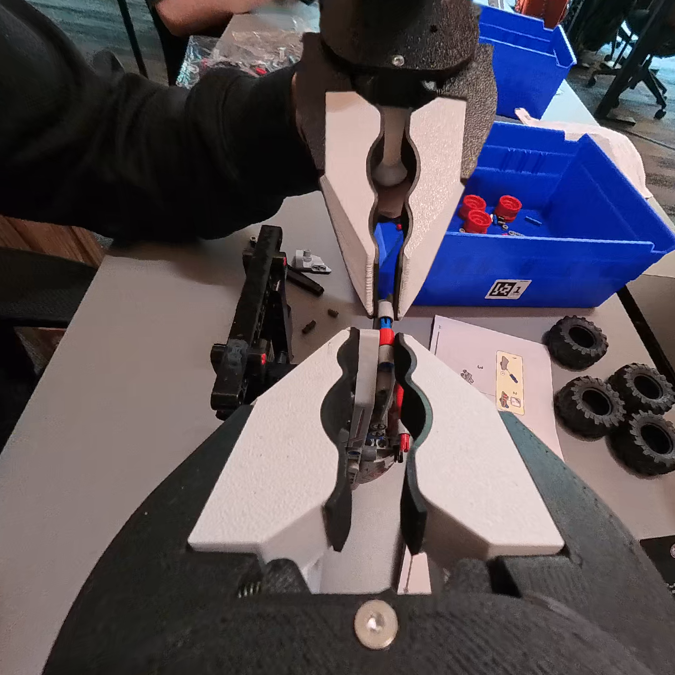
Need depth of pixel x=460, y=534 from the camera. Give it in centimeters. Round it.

6 centimeters

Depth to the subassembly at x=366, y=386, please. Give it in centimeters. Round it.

14 centimeters

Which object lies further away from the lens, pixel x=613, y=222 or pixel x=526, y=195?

pixel x=526, y=195

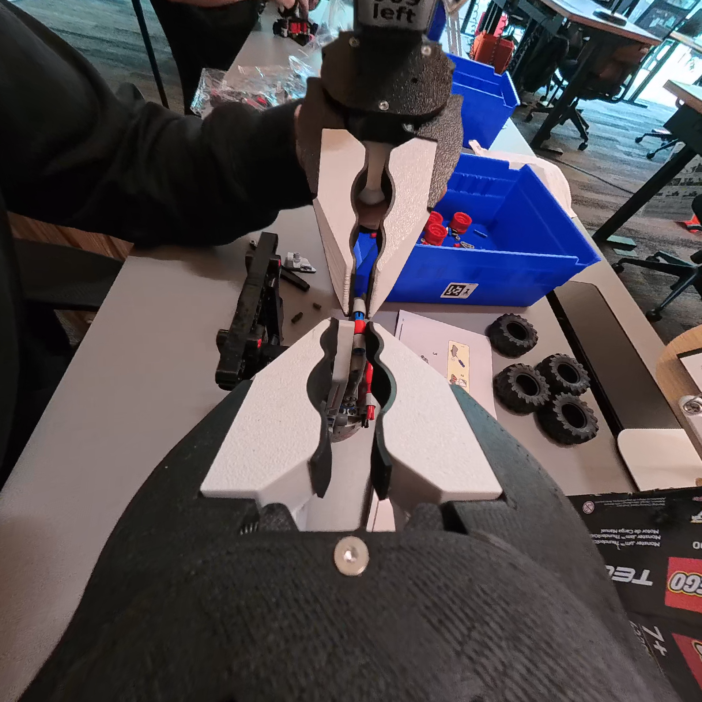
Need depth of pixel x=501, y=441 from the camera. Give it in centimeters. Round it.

7 centimeters

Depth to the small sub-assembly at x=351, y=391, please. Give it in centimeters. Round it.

16 centimeters

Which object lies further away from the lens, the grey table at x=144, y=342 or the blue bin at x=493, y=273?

the blue bin

